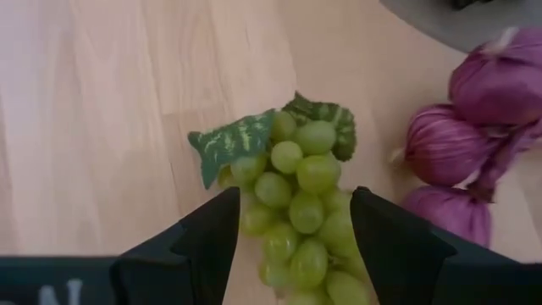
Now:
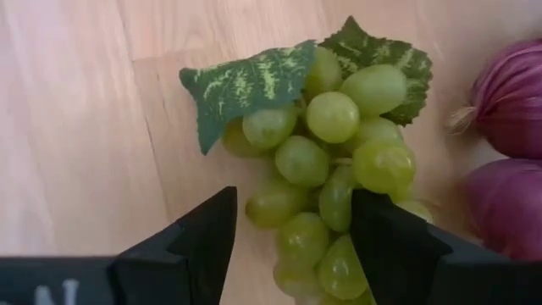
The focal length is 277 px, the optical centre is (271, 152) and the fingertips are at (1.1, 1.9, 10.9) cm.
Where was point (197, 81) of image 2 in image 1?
[200, 141]
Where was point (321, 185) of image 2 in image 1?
[288, 201]
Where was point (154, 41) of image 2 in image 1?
[178, 103]
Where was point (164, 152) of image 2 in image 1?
[181, 184]
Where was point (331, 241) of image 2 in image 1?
[299, 243]
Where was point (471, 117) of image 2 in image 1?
[401, 156]
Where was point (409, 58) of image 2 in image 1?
[340, 113]
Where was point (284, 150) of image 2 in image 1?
[259, 182]
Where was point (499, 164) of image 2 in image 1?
[417, 189]
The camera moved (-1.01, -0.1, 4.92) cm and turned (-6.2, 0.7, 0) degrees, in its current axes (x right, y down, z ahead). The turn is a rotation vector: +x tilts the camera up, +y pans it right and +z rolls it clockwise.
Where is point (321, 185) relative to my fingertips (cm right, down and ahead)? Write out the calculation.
In image 1: (288, 201)
Lens distortion: small
With the camera's turn undone = (288, 201) rotated by (6.2, -0.7, 0) degrees = (284, 171)
Disparity in x = 284 - 321 = -37 px
Pixels from centre = 284 - 271 = 13 px
Depth = (focal length * move right - pixels from centre * move ahead) / disparity = (277 * (-1.01) - 13 * 4.92) / (-37) = (-279.77 - 63.96) / (-37) = -343.73 / (-37) = 9.3 cm
Right of the camera = (x - centre x) * depth / focal length = (321 - 271) * 9.3 / 277 = 1.7 cm
Down from the camera = (y - centre y) * depth / focal length = (185 - 152) * 9.3 / 277 = 1.1 cm
Offset = (right, down, depth) - fingertips = (1.7, 1.1, 9.3) - (1.1, 1.9, 10.9) = (0.6, -0.8, -1.6) cm
Between the fingers? maybe
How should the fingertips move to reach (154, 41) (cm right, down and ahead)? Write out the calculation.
In image 1: (178, 103)
Lens distortion: small
With the camera's turn undone = (178, 103) rotated by (6.2, -0.7, 0) degrees = (172, 71)
Disparity in y = 71 - 41 = 30 px
Pixels from centre = 71 - 152 = -81 px
Depth = (focal length * move down - pixels from centre * move ahead) / disparity = (277 * (-0.1) - (-81) * 4.92) / 30 = (-27.7 - (-398.52)) / 30 = 370.82 / 30 = 12.4 cm
Right of the camera = (x - centre x) * depth / focal length = (154 - 271) * 12.4 / 277 = -5.2 cm
Down from the camera = (y - centre y) * depth / focal length = (41 - 152) * 12.4 / 277 = -5.0 cm
Offset = (right, down, depth) - fingertips = (-5.2, -5.0, 12.4) - (1.1, 1.9, 10.9) = (-6.3, -6.9, 1.5) cm
Between the fingers? no
